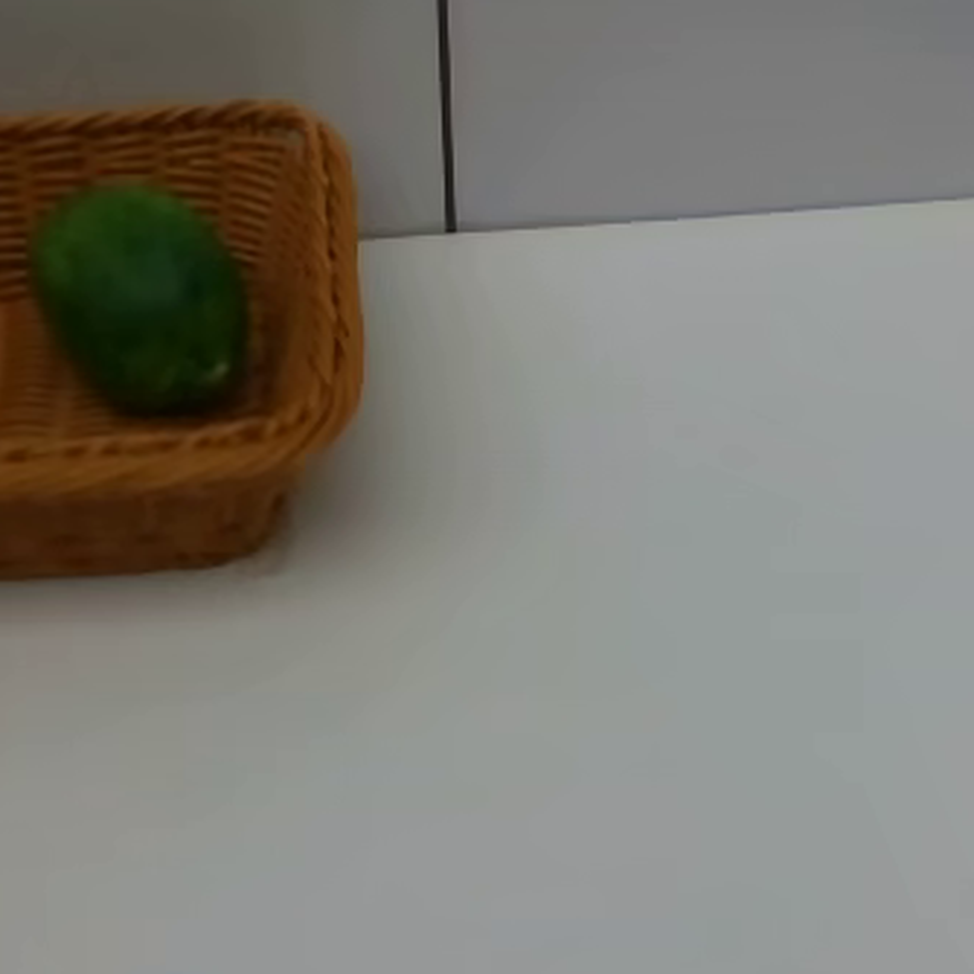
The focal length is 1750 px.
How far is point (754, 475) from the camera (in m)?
0.576
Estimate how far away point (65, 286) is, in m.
0.564
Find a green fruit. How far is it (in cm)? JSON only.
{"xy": [138, 280], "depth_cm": 55.8}
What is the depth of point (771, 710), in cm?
50.2
